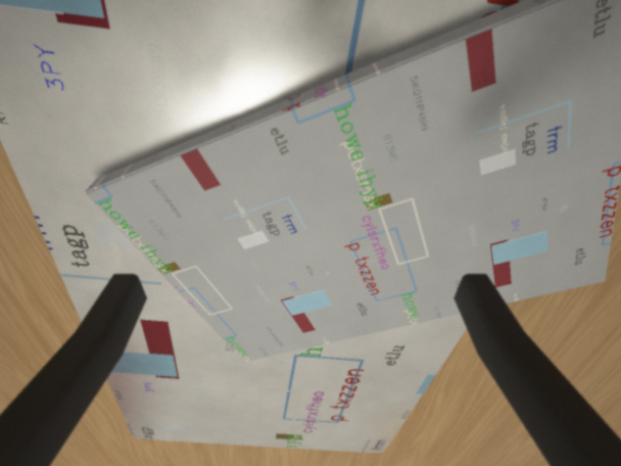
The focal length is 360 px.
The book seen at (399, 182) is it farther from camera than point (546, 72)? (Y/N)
Y
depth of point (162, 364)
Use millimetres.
288 mm
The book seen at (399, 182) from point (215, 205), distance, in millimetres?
88 mm
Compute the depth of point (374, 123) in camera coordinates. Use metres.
0.148 m
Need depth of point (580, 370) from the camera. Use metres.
0.295 m
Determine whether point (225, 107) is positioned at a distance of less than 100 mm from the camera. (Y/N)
N
